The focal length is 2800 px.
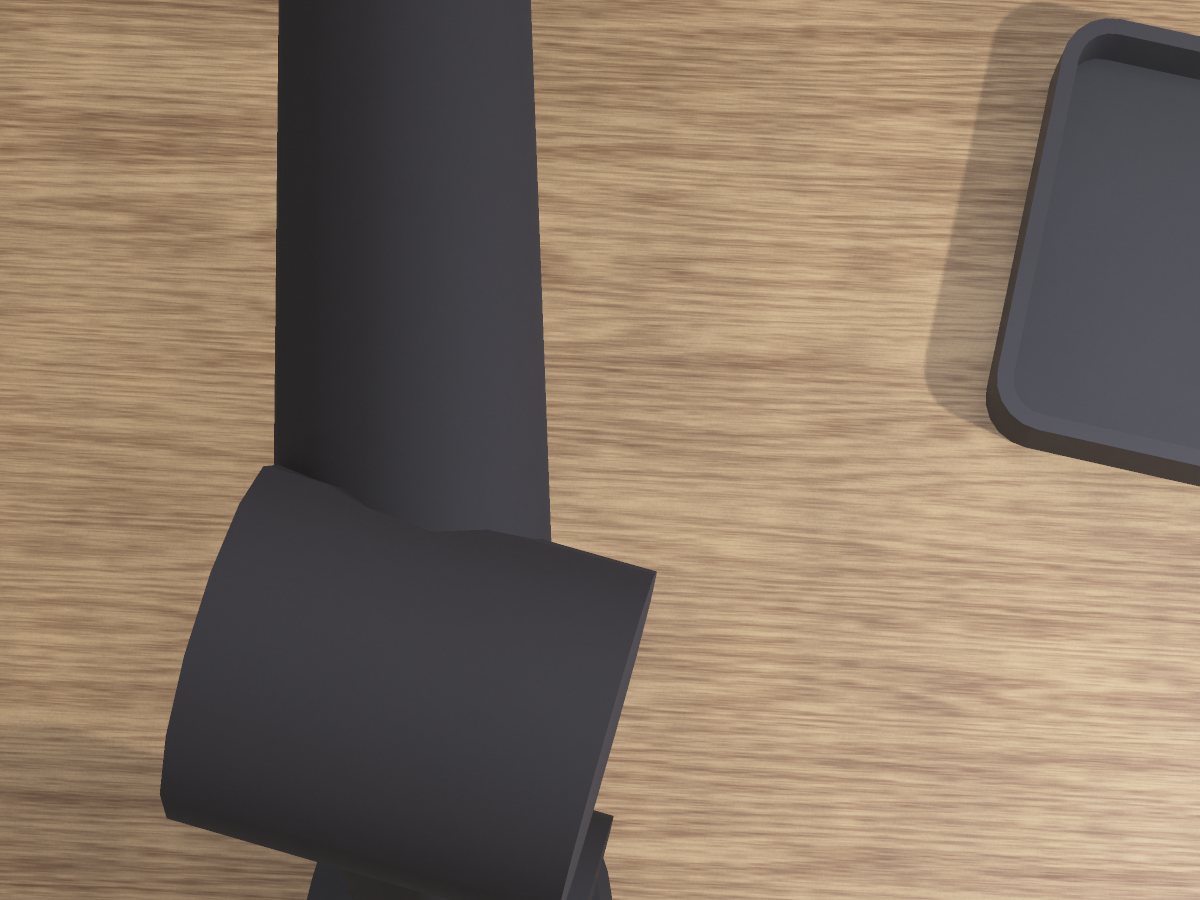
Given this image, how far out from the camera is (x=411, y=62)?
59.2 cm

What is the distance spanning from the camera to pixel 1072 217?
1.002 metres

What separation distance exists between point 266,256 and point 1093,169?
0.978 ft

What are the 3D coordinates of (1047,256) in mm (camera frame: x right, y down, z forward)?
(160, -69, 999)

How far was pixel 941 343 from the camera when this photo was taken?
99.5 centimetres

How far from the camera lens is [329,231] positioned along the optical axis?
0.578m

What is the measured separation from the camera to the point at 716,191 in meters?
1.007

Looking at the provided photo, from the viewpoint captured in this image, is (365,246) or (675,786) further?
(675,786)

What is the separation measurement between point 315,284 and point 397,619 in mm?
85

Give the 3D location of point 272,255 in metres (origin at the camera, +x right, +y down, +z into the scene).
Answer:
(-0.117, -0.070, 1.002)

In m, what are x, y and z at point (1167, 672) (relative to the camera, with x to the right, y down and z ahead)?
(0.197, 0.077, 0.971)

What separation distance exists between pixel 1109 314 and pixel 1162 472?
0.061 metres

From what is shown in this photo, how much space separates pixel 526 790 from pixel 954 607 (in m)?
0.474

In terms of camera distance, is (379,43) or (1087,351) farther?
(1087,351)

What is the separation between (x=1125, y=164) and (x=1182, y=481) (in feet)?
0.384

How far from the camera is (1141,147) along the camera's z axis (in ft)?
3.306

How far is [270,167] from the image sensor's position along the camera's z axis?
3.309 ft

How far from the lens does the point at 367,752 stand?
1.719ft

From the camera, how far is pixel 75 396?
3.251ft

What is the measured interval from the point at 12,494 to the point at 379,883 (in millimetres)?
388
